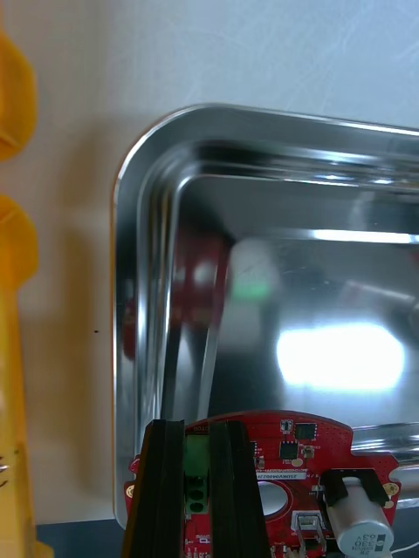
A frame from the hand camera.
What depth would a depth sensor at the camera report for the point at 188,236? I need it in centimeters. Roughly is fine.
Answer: ~17 centimeters
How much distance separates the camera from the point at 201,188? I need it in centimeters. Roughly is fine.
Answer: ~16 centimeters
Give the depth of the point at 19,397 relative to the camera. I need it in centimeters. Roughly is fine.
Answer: ~19 centimeters
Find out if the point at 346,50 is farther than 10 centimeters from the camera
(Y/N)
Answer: Y
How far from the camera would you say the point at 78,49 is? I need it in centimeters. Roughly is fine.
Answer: ~13 centimeters
